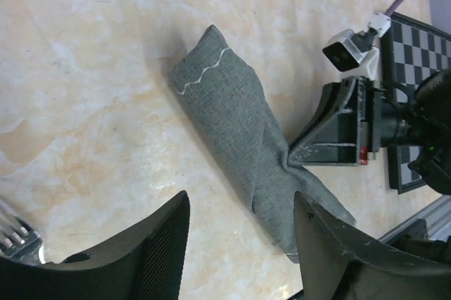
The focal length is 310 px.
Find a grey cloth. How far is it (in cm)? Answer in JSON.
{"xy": [215, 80], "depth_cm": 29.0}
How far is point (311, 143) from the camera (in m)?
0.345
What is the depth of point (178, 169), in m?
0.308
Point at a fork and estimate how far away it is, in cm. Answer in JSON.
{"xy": [16, 237], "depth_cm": 22.6}
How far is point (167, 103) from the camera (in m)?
0.301
